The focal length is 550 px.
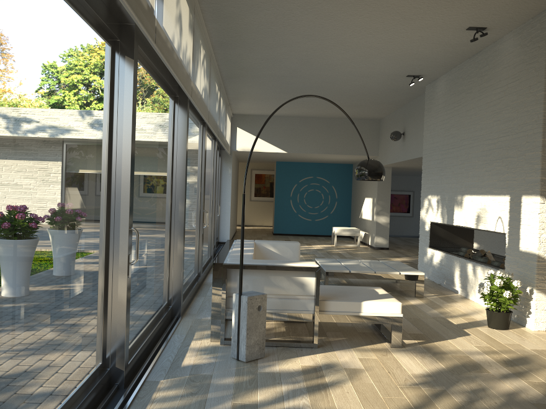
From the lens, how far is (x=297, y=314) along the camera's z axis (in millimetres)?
4435

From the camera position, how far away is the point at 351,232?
13.5 metres

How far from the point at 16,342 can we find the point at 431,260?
23.3 ft

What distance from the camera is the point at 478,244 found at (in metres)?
11.8

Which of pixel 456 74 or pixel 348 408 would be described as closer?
pixel 348 408

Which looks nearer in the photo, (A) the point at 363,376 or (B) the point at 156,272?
(A) the point at 363,376

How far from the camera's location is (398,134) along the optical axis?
10683 millimetres

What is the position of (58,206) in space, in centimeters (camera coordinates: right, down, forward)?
(-98, 1, 249)

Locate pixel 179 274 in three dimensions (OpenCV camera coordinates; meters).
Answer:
(-0.89, 0.66, 5.21)

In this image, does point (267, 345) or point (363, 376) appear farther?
point (267, 345)

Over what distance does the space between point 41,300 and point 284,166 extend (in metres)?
14.1

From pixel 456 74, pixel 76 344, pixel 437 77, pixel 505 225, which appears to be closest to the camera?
pixel 76 344

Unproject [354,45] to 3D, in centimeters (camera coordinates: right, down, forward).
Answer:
(99, -193, 669)

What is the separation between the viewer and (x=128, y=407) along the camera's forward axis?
3.02 meters

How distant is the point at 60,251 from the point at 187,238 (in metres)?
3.29

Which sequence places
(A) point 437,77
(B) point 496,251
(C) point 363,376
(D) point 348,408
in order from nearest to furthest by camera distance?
1. (D) point 348,408
2. (C) point 363,376
3. (A) point 437,77
4. (B) point 496,251

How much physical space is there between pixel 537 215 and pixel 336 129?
312 inches

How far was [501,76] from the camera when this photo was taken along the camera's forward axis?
20.3 feet

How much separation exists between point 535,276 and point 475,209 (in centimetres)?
162

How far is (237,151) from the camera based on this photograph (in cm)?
1302

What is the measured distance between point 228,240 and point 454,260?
3.09 meters

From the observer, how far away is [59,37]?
243 cm

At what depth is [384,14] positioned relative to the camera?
18.2 feet
